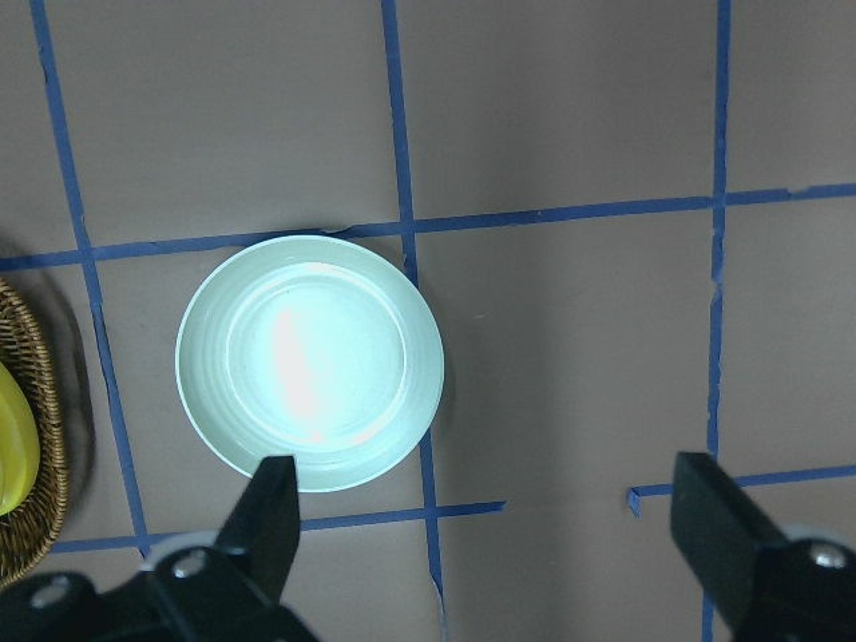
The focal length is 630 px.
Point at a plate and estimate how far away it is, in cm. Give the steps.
Pixel: (310, 348)
Opposite edges: (181, 326), (439, 398)
Size in the image = √((439 - 181)² + (398 - 326)²) = 268 px
Actual size ≈ 19.8 cm
Distance = focal length · actual size / size in the image = 630 · 19.8 / 268 = 46.5 cm
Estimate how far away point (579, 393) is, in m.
0.51
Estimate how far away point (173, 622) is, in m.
0.09
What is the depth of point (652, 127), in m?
0.47
